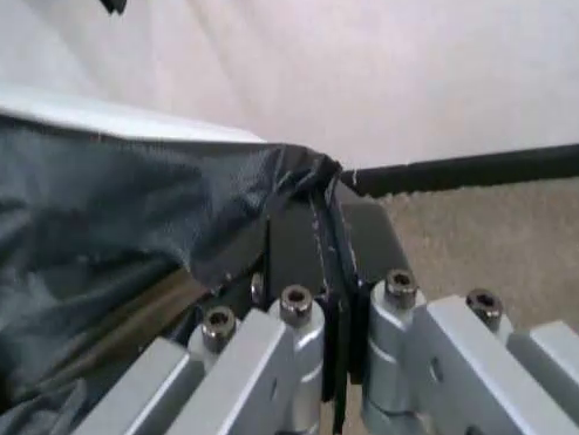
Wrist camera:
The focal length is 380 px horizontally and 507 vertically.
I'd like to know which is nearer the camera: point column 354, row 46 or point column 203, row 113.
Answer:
Point column 354, row 46.
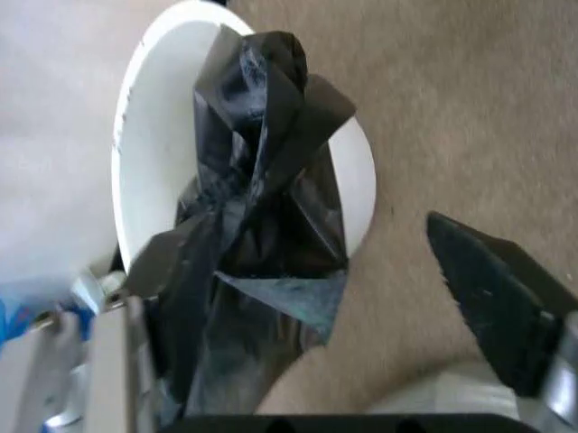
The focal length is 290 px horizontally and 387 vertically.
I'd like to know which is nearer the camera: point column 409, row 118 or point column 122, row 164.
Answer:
Point column 122, row 164.
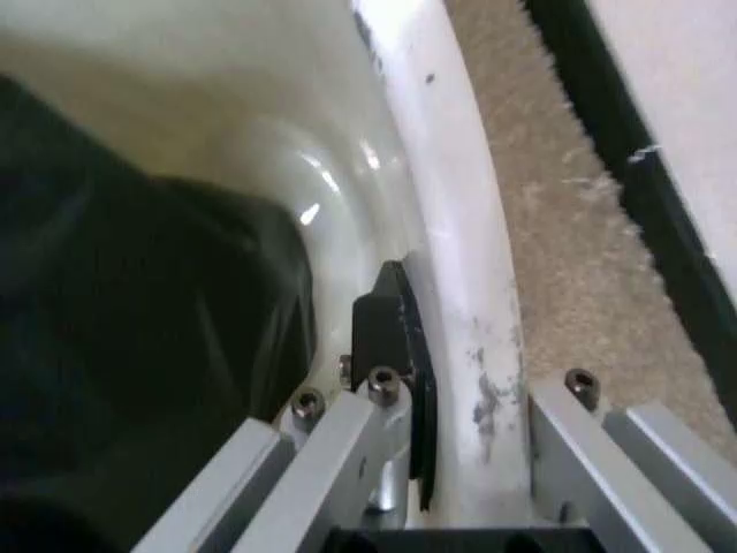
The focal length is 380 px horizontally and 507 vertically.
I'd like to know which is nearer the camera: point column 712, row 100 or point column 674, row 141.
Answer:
Point column 712, row 100.
